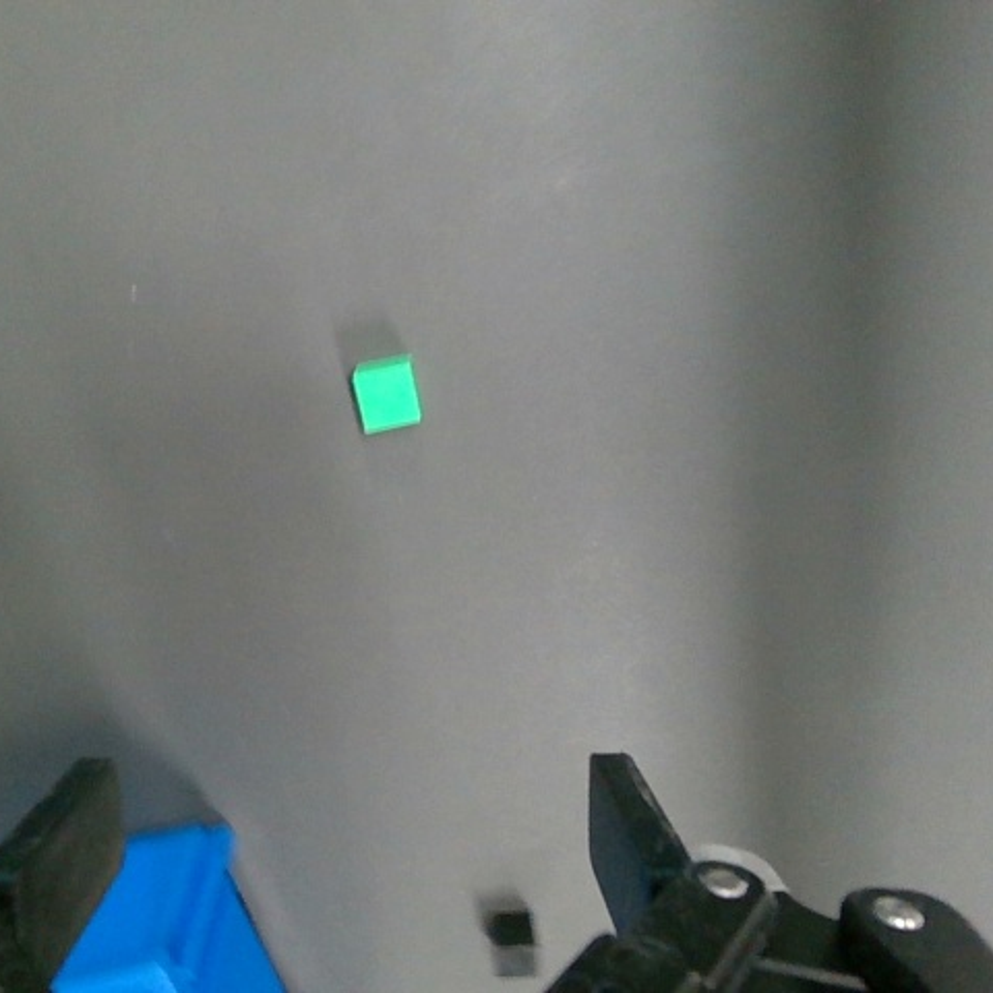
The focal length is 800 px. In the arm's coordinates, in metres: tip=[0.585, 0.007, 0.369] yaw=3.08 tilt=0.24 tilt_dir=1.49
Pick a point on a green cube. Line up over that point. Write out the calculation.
Green cube: pixel (385, 381)
Where the gripper would land: (392, 425)
Offset right in the picture ≈ -0.004 m
Offset up in the picture ≈ 0.026 m
Picture right, in the arm's axes = (cos(yaw), sin(yaw)) = (cos(3.08), sin(3.08)) = (-0.998, 0.062)
Picture up, in the arm's axes = (-sin(yaw), cos(yaw)) = (-0.062, -0.998)
Move = offset right * picture right + offset up * picture up = -0.004 * (-0.998, 0.062) + 0.026 * (-0.062, -0.998) = (0.002, -0.026) m
Goal = tip + move = (0.585, 0.007) + (0.002, -0.026) = (0.587, -0.019) m
Length of the move = sqrt(0.002^2 + (-0.026)^2) = 0.026 m
Lined up to begin with (within 0.02 m)? 0.026 >= 0.02, so no
